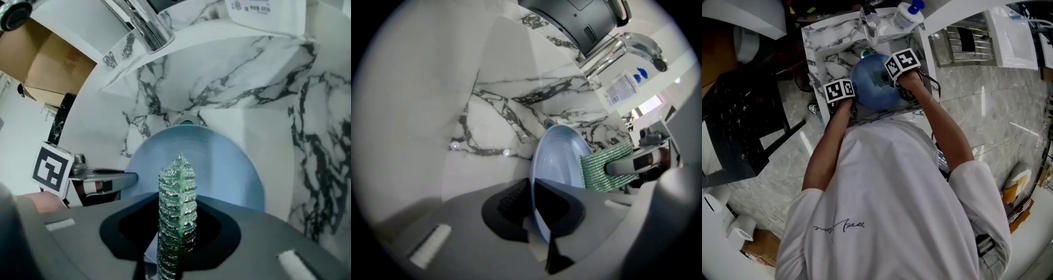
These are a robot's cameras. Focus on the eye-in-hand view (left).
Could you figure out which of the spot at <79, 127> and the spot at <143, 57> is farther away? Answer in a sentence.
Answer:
The farther one is the spot at <79, 127>.
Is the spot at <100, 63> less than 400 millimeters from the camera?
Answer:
Yes.
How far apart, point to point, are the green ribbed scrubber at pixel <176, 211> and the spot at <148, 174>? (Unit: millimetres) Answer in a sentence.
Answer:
That's roughly 149 millimeters.
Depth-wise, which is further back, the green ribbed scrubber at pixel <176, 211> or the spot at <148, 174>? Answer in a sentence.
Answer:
The spot at <148, 174> sits farther back.
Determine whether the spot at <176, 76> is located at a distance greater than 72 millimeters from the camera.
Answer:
Yes.
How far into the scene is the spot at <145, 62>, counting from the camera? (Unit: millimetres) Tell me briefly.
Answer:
About 123 millimeters.
